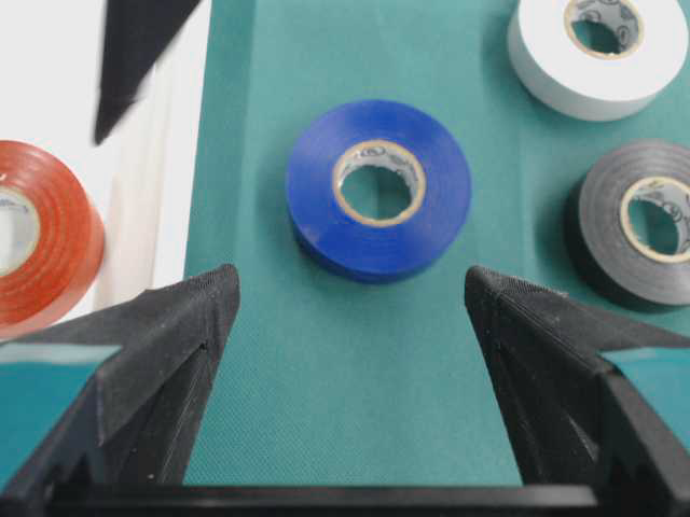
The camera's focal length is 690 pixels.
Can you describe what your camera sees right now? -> I see several rolls of tape in different colours, most of them lying on a dark green surface, with a red one on a white area at the left. My two dark gripper fingers reach in from the lower corners, and another dark, blurry shape shows at the top left.
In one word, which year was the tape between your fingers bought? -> Unknown
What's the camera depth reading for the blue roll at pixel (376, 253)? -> 26.2 cm
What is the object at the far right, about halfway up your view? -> It is a roll of dark grey or black tape.
